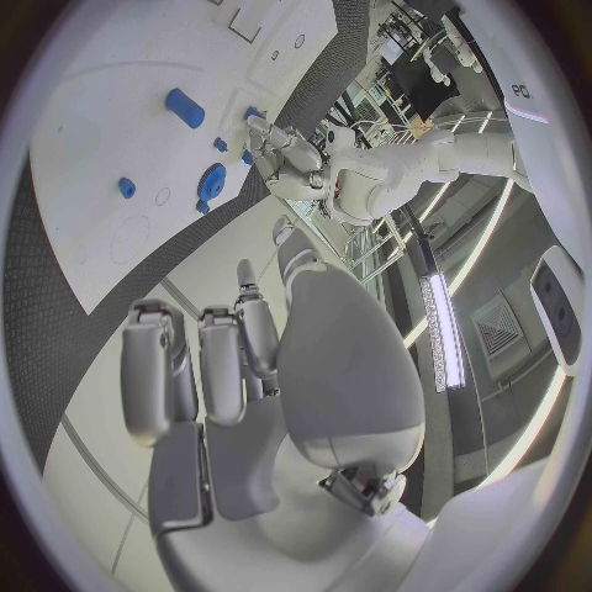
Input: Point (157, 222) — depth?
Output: Roughly 19.4cm
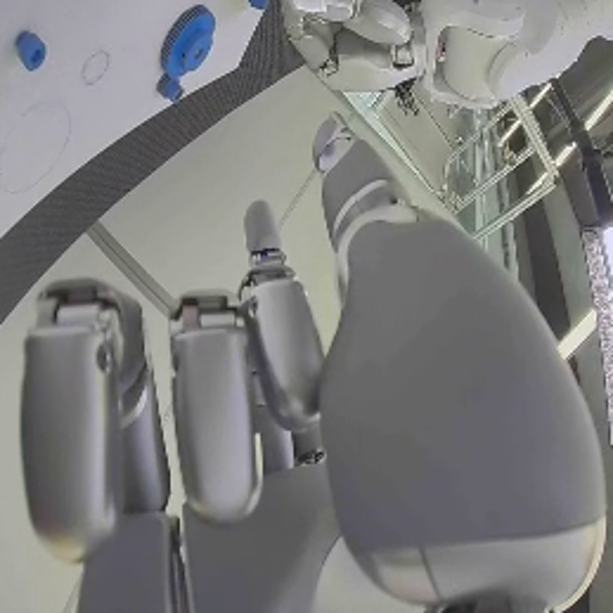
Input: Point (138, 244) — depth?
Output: Roughly 98.7cm
